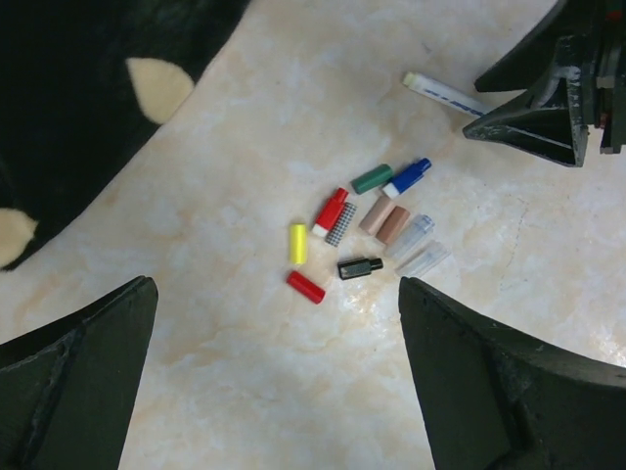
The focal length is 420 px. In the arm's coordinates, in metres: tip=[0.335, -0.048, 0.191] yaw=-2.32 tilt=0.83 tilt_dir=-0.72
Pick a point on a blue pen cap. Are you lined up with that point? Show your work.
Blue pen cap: at (411, 175)
Spot straight below the gripper: (282, 251)
Gap right in the picture ~ 0.097 m
Gap up in the picture ~ 0.057 m
Picture right, in the arm's axes = (cos(yaw), sin(yaw)) = (cos(-2.32), sin(-2.32)) = (-0.681, -0.732)
Picture up, in the arm's axes = (-sin(yaw), cos(yaw)) = (0.732, -0.681)
Move = gap right * picture right + gap up * picture up = 0.097 * (-0.681, -0.732) + 0.057 * (0.732, -0.681) = (-0.024, -0.110) m
Target = tip + move = (0.335, -0.048) + (-0.024, -0.110) = (0.311, -0.158) m
Length of the move = sqrt((-0.024)**2 + (-0.110)**2) = 0.113 m
Lined up (within 0.02 m)? 0.113 >= 0.02, so no
